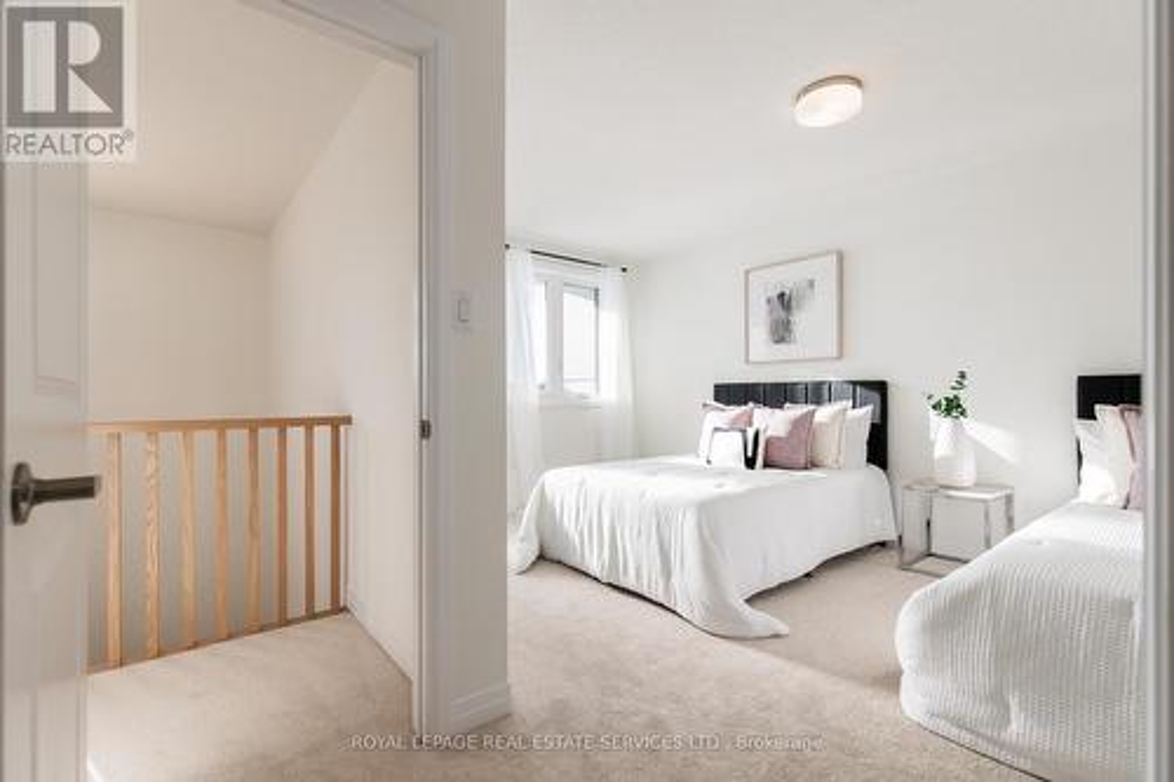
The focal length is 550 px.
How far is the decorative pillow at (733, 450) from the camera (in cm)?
350.2
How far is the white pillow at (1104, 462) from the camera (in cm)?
247.9
